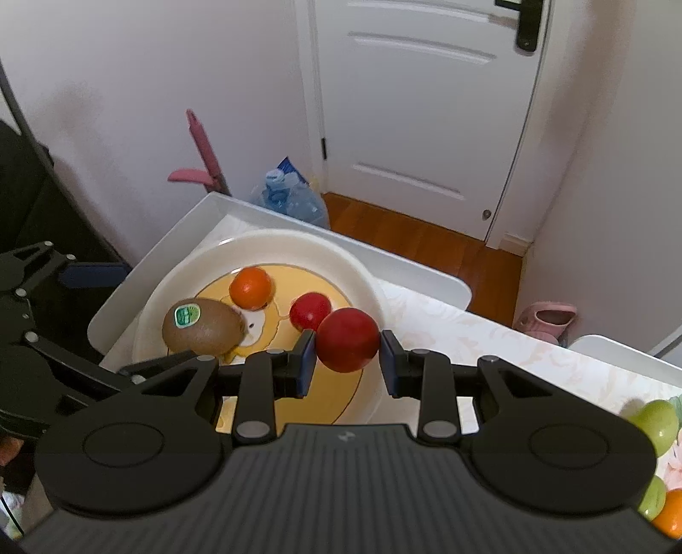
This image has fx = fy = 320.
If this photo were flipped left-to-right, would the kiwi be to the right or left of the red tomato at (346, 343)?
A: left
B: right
B
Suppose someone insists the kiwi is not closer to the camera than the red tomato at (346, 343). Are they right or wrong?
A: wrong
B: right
B
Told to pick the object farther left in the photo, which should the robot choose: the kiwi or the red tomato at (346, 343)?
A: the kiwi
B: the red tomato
A
